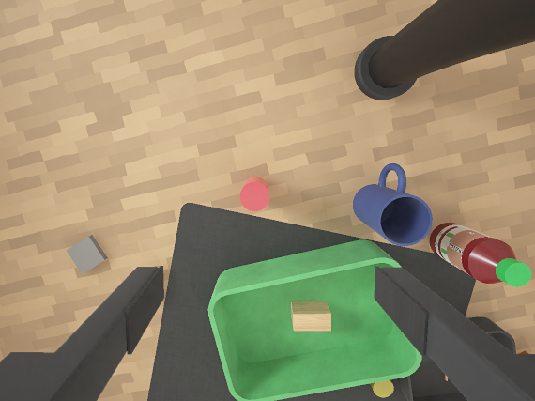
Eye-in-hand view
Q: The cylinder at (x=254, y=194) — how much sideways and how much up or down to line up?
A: left 3 mm, up 6 mm
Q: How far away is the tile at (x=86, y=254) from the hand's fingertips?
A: around 445 mm
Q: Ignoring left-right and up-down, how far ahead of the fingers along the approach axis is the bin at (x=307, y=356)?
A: around 300 mm
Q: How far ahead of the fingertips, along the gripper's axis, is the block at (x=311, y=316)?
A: around 271 mm
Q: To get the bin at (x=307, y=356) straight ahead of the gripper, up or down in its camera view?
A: down
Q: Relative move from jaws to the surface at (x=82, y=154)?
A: left 293 mm, up 60 mm, forward 330 mm
